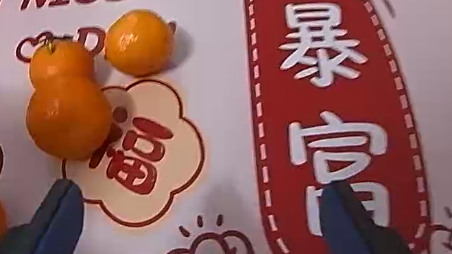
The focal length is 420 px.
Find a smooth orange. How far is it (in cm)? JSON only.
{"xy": [68, 118], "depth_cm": 20.3}
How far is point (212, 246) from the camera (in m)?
0.19
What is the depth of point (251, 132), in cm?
22.6
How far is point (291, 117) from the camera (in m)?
0.23
